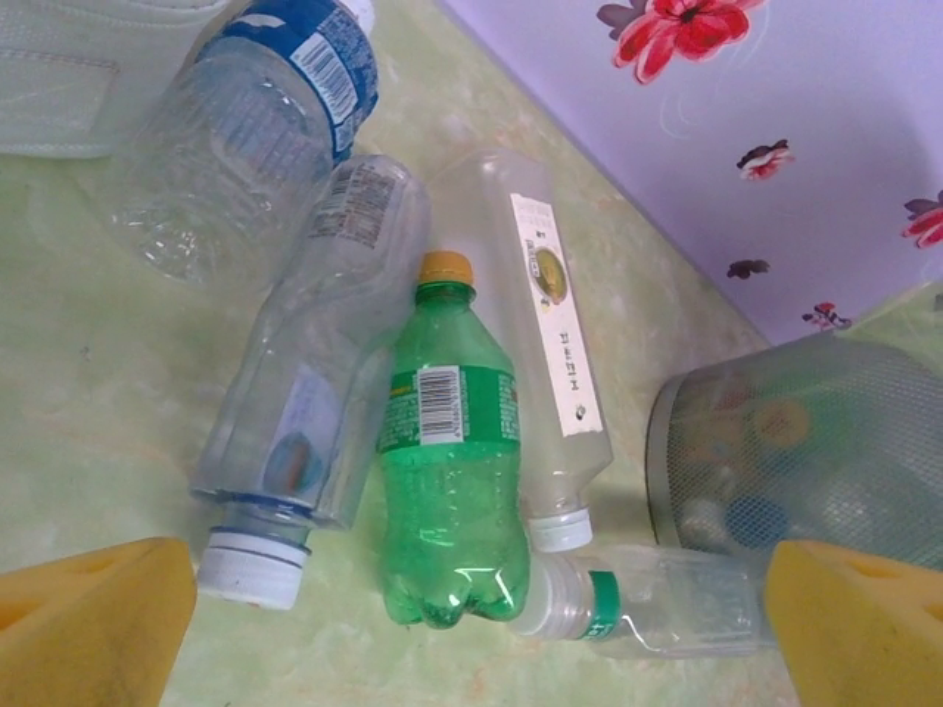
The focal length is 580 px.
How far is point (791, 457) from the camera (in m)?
0.344
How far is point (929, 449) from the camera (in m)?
0.293
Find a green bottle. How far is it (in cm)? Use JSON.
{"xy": [447, 457], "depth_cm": 22.5}
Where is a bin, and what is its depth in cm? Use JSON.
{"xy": [825, 457], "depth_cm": 32.9}
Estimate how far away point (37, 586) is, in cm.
7.0
